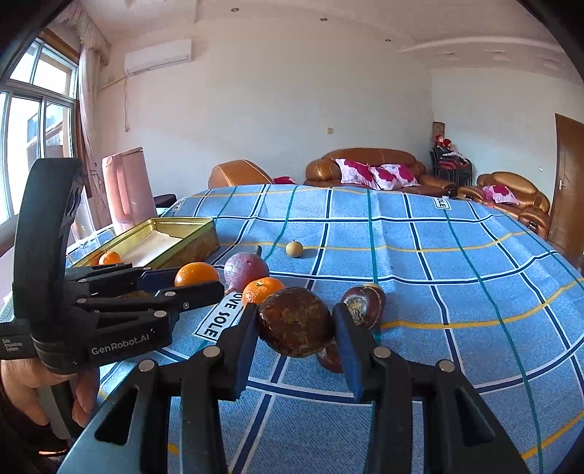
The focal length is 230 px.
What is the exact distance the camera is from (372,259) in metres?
0.301

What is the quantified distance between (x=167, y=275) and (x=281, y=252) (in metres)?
0.199

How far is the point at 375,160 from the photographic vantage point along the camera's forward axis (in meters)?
2.704

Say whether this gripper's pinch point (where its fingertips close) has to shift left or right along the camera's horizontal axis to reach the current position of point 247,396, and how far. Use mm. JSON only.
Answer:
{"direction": "left", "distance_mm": 36}

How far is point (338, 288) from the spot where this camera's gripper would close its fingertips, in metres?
0.133

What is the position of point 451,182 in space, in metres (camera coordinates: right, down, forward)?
(2.377, -1.036, 2.681)

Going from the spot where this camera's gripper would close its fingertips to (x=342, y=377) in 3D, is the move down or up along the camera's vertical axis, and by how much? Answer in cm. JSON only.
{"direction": "down", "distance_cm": 6.1}

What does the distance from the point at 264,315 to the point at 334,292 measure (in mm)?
154

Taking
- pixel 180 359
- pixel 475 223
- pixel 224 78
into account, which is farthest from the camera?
pixel 224 78

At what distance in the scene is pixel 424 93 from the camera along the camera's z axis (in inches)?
112.79

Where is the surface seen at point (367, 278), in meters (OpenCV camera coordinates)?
(0.090, 0.034, 0.265)

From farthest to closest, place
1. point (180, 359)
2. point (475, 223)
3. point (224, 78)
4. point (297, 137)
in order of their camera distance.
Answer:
1. point (297, 137)
2. point (224, 78)
3. point (475, 223)
4. point (180, 359)

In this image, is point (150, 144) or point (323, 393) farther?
point (150, 144)

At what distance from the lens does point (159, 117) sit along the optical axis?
71.04 inches

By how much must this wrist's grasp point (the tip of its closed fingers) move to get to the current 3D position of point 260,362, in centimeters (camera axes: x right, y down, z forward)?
(-2.9, 5.6, 3.9)

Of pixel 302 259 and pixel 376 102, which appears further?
pixel 376 102

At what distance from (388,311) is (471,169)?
418.3cm

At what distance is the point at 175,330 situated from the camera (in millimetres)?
199

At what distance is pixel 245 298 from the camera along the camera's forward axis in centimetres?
20.7

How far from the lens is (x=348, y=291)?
202 millimetres

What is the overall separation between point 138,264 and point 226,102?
2464mm

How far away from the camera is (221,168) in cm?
145.3

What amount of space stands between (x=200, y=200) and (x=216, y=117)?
7.145 feet

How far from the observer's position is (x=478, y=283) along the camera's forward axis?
218 mm

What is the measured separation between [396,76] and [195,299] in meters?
4.199

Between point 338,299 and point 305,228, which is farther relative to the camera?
point 305,228

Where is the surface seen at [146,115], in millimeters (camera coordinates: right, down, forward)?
(-1632, -1498, 1717)
